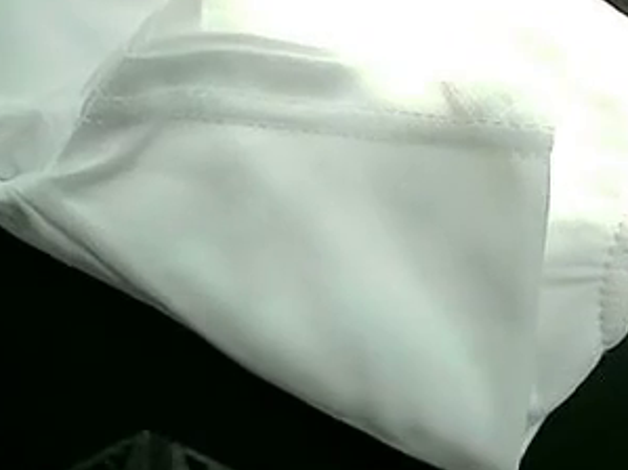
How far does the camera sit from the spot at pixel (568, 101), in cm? 24.6 cm
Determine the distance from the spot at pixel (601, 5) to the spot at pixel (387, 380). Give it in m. 0.109 m
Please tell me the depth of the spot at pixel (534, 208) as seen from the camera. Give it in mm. 234 mm
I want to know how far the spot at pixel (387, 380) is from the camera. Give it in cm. 22.6 cm
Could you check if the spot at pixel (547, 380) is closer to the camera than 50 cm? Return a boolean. True
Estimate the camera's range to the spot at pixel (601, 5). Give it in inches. 10.0 in
